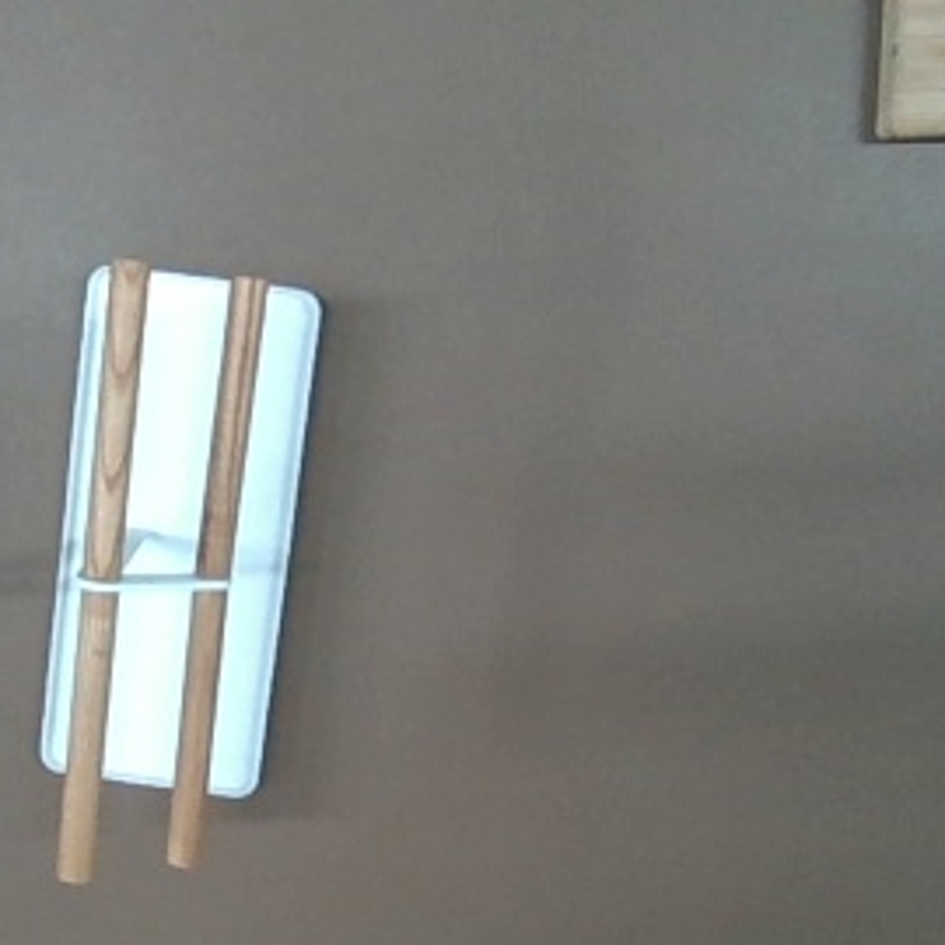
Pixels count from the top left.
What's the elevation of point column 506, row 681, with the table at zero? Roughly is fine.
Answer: about 0 inches
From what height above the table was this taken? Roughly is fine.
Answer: about 25 inches
